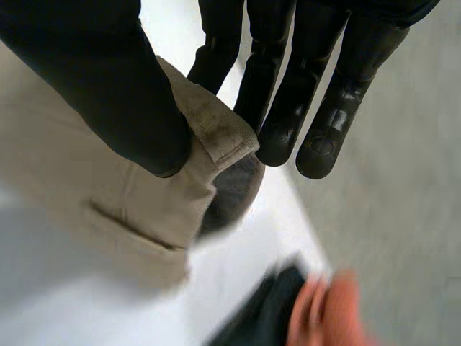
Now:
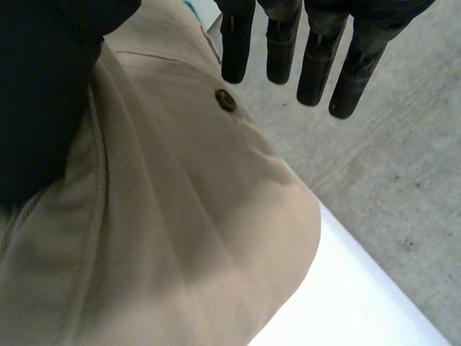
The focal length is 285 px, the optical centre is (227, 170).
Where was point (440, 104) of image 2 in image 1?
out of view
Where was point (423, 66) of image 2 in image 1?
out of view
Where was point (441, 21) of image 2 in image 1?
out of view
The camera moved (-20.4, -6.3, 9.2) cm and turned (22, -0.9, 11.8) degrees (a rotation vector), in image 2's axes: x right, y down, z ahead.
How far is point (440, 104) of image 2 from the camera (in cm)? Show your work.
In image 1: out of view, so can't triangulate
Depth by eye ≈ 56.4 cm
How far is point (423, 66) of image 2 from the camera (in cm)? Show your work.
In image 1: out of view, so can't triangulate
Depth by eye ≈ 58.5 cm
